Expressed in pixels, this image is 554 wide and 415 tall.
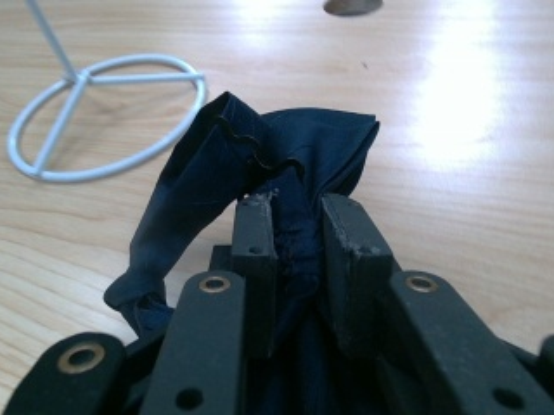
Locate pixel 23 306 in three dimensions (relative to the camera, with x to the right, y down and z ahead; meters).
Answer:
(-0.114, 0.045, 0.165)

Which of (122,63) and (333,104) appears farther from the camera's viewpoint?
(122,63)

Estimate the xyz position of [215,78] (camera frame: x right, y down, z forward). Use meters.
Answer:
(-0.044, -0.093, 0.269)

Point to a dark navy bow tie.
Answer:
[264,163]

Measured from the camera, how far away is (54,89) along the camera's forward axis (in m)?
0.282

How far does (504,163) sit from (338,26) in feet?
0.574

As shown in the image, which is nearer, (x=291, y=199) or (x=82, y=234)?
(x=291, y=199)

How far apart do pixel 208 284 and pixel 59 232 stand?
0.158m

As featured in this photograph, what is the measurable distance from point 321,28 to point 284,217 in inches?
9.87

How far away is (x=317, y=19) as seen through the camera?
0.308 metres

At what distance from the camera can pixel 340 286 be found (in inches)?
2.98

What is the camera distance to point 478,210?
0.172 m

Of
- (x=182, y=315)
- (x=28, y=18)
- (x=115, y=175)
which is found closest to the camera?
(x=182, y=315)

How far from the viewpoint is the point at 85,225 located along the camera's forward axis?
0.630 ft

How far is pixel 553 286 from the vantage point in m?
0.146

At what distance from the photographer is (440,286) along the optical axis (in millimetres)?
68

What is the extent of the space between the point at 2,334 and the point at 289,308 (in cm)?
14.5

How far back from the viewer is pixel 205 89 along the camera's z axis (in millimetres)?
254
